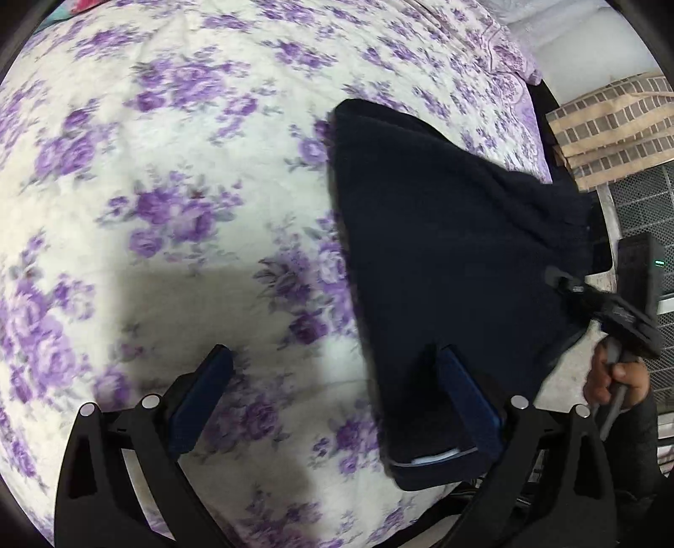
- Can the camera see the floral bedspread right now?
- yes
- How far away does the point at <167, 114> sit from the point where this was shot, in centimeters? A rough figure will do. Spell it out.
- ten centimetres
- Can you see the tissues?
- no
